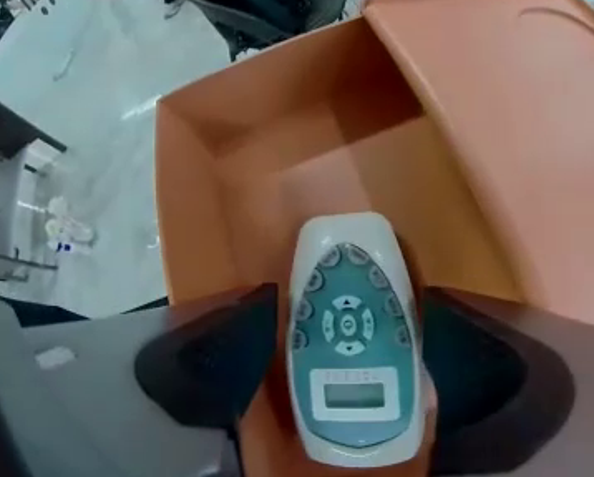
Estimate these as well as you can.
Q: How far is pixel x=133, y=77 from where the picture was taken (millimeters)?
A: 1277
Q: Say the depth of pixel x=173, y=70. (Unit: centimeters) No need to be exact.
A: 118
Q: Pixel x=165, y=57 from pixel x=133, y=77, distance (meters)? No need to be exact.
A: 0.24
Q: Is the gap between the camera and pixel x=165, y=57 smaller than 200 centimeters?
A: Yes.
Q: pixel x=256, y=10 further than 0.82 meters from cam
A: No.
